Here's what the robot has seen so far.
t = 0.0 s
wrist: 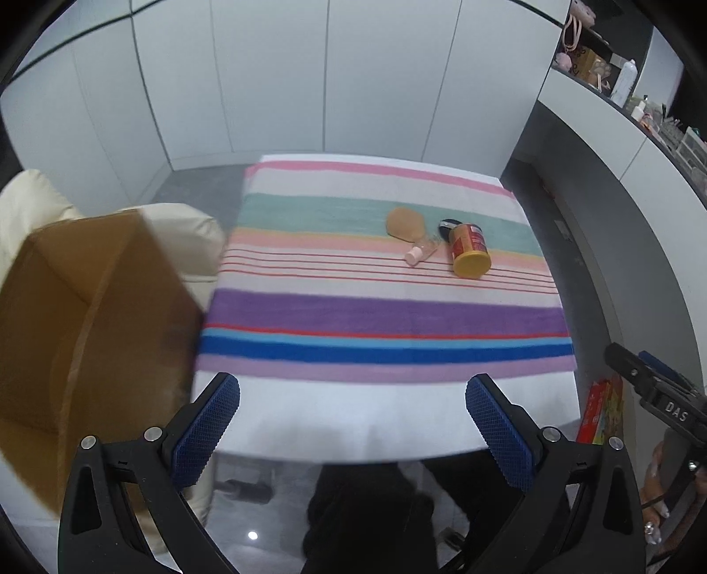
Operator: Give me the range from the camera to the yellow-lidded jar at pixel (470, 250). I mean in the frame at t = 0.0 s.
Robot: 342 millimetres
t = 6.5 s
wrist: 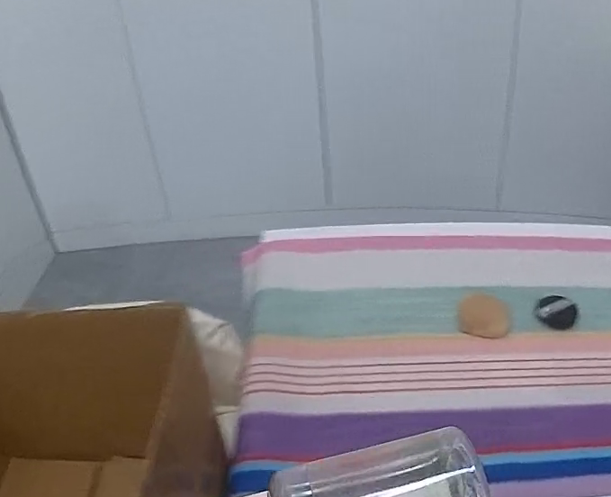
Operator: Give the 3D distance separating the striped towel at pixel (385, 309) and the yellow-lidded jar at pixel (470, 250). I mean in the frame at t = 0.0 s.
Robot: 143 millimetres
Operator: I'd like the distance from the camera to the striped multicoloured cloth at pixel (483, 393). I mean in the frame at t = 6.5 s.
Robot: 543 millimetres
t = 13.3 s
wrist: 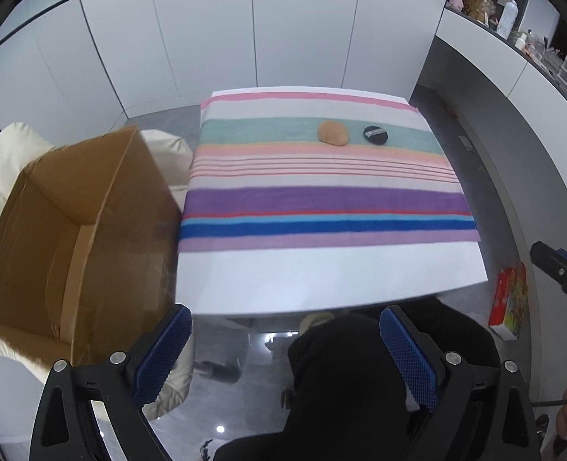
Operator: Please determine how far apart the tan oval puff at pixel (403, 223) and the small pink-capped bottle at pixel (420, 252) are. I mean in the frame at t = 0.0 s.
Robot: 62 millimetres
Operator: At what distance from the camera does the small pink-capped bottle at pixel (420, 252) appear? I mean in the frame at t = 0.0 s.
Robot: 374 millimetres
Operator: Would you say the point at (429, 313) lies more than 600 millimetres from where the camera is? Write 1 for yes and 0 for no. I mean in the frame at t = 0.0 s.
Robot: 0
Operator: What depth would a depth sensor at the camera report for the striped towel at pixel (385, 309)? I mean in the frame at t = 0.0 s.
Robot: 347 millimetres
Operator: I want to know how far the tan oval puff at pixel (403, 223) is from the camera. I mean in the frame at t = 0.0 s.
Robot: 406 millimetres
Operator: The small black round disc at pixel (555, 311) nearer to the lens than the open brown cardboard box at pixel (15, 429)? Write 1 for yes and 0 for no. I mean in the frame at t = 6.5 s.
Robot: 0
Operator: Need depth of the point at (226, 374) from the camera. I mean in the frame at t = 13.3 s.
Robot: 574 millimetres
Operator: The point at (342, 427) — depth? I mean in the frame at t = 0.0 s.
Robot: 274 millimetres
